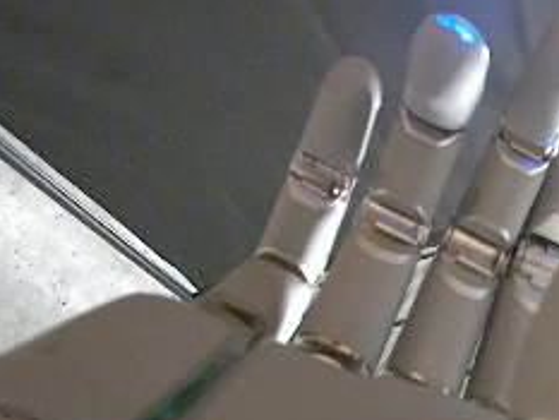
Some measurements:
Given the point at (178, 171) and the point at (20, 205), return the one farther from the camera. Return JSON.
Answer:
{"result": "point at (20, 205)"}
Is the point at (125, 313) further away from the camera than the point at (521, 114)? Return JSON.
Answer:
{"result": false}
I want the one farther from the camera, the point at (85, 286) or the point at (531, 267). Return JSON.
Answer:
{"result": "point at (85, 286)"}
